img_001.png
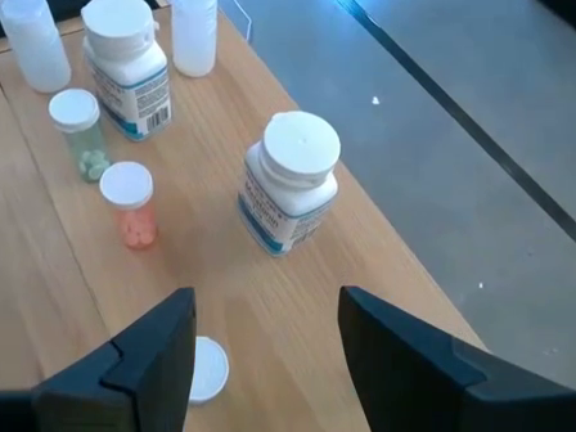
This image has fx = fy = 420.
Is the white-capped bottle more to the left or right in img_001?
left
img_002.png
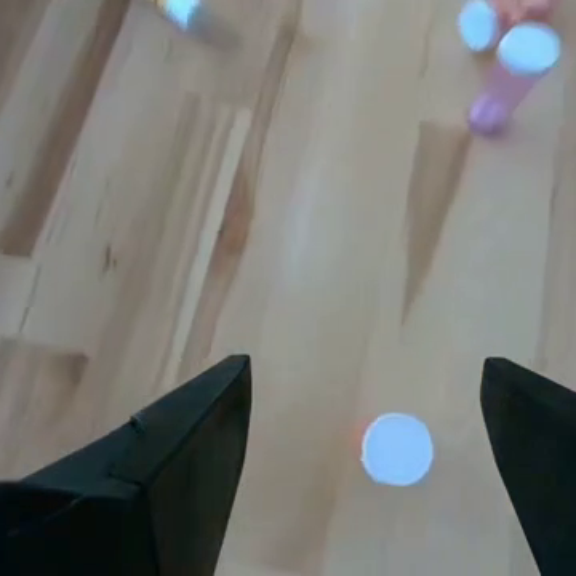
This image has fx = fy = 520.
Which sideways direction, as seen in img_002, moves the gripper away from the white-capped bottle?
left
